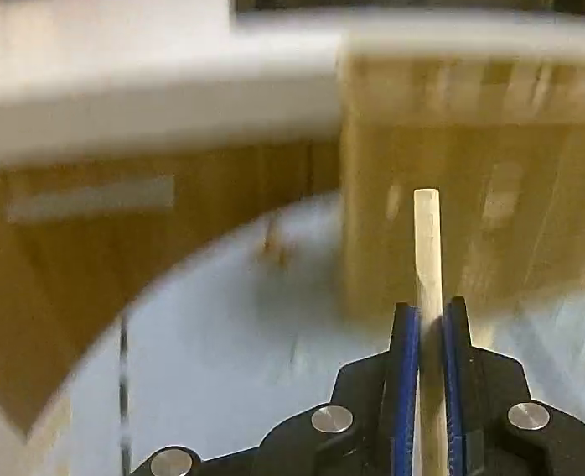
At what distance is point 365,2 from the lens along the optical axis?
444 mm

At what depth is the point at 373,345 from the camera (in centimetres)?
28.9

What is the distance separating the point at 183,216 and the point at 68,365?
239mm

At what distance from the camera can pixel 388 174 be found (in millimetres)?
235

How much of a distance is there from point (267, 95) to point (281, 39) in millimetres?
50

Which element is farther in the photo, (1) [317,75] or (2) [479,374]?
(1) [317,75]

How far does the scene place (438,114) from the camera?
212 mm

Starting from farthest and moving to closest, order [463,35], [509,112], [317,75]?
[463,35], [317,75], [509,112]

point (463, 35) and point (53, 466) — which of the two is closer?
point (53, 466)

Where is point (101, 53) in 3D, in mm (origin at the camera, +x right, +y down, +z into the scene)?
(-149, -129, 349)

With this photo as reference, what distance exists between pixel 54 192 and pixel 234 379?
8.22 inches

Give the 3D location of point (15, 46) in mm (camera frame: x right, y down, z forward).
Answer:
(-251, -151, 380)

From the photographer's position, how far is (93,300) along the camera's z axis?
44.9 centimetres

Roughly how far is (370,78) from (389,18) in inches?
6.78

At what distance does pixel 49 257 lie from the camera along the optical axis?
411mm

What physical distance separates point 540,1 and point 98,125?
18.70 inches

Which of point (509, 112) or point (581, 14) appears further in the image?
point (581, 14)

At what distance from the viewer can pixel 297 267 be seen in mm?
340

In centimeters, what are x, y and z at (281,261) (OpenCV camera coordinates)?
(-0.8, 1.6, 34.6)

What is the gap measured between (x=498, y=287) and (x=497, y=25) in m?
0.250

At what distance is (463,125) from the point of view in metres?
0.215

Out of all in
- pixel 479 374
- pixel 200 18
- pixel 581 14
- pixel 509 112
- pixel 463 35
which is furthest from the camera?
pixel 581 14

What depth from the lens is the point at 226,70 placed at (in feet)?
1.064
